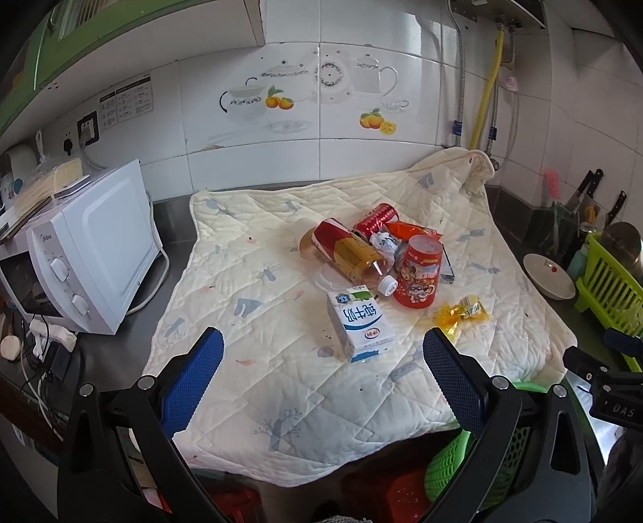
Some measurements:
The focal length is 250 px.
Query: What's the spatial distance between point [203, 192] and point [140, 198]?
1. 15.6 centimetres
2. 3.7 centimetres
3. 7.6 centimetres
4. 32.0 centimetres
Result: 1
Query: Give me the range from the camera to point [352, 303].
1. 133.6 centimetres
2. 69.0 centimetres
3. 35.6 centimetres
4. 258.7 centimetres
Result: 3
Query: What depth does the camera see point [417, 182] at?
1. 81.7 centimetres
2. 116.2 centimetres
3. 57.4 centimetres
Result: 3
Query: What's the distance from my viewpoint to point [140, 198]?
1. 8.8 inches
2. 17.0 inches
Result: 2
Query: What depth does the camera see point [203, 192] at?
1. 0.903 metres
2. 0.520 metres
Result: 2
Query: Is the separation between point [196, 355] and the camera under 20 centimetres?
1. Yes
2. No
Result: 1
